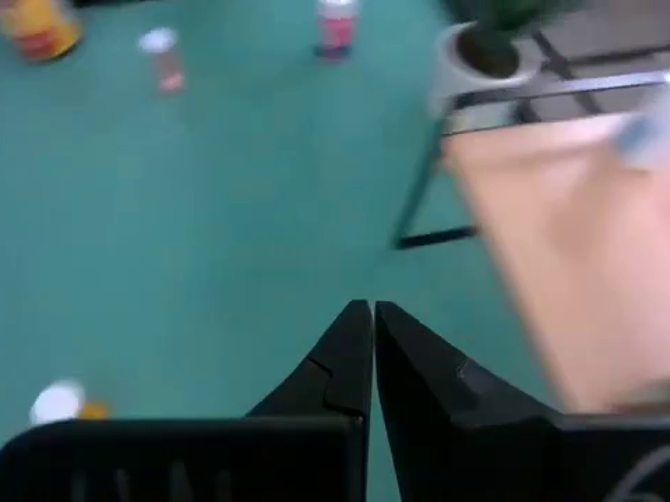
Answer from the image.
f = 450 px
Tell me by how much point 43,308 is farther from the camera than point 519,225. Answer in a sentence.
How much farther point 43,308 is than point 519,225 from the camera: 103 mm.
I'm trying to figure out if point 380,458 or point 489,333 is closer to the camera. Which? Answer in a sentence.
Point 380,458 and point 489,333 differ in depth, and the closer of them is point 380,458.
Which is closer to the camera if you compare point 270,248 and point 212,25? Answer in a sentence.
Between point 270,248 and point 212,25, the lens is nearest to point 270,248.
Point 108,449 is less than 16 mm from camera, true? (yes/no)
no
